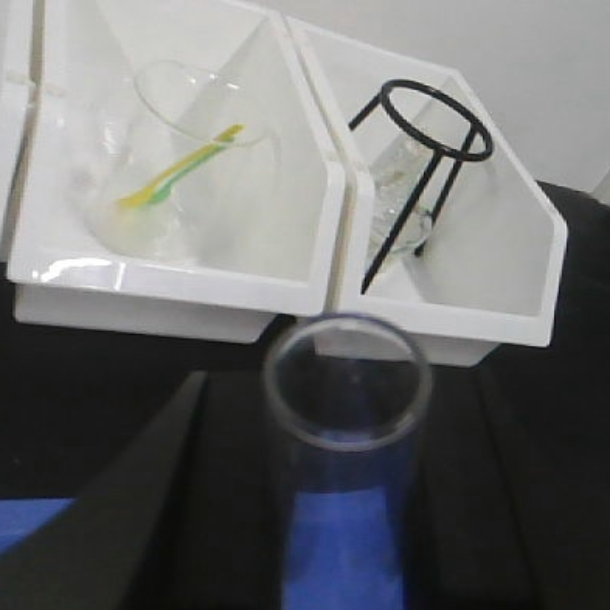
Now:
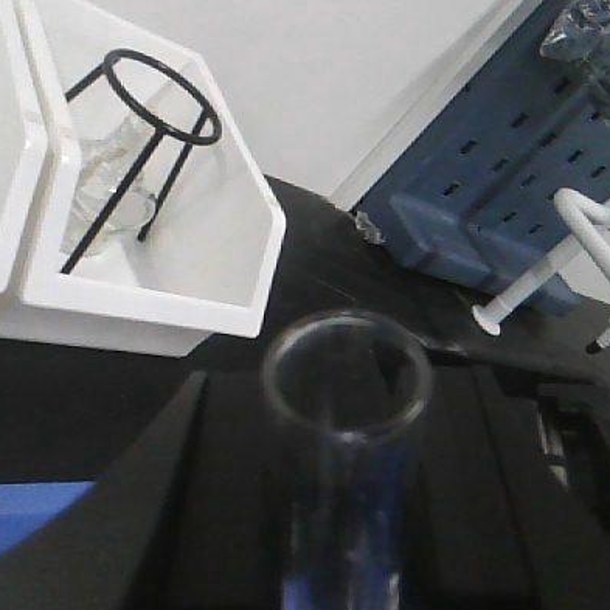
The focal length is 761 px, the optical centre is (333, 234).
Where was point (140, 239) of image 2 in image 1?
[417, 255]
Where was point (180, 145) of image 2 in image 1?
[451, 162]
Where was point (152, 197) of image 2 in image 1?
[428, 214]
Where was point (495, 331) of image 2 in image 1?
out of view
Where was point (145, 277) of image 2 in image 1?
[426, 291]
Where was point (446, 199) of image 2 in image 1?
out of view
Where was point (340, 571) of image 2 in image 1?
moved
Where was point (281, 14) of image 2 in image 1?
[531, 16]
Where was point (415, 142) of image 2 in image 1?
out of view
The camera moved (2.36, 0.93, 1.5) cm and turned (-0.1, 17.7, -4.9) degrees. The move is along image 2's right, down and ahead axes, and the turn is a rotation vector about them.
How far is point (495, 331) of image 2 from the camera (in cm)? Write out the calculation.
In image 1: out of view, so can't triangulate
Depth ≈ 89.6 cm
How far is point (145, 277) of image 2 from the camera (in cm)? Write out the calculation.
In image 1: (426, 291)
Lens distortion: small
Without the rotation = (426, 291) rotated by (0.1, -17.7, 4.9) degrees = (184, 288)
Disparity in x = 184 − 145 = 39 px
Pixels from centre = 184 − 333 = -149 px
Depth = (focal length × move right − pixels from centre × move ahead) / disparity = (761 × 2.36 − (-149) × 1.5) / 39 = (1795.96 − (-223.5)) / 39 = 2019.46 / 39 = 51.8 cm
